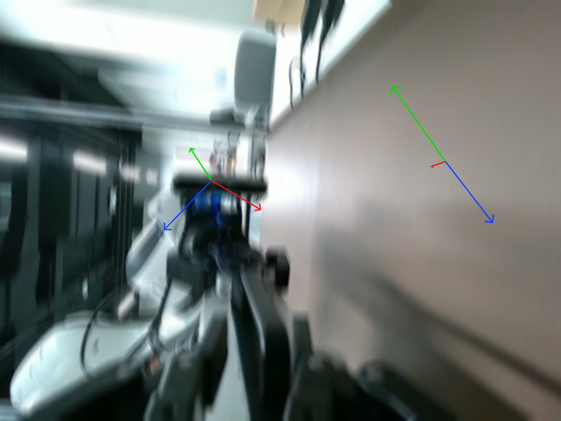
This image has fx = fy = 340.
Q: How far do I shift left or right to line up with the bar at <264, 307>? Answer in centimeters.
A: 0.2 centimeters right, approximately.
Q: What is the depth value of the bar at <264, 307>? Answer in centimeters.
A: The bar at <264, 307> sits about 15.8 centimeters away.
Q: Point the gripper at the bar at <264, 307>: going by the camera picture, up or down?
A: Go up.
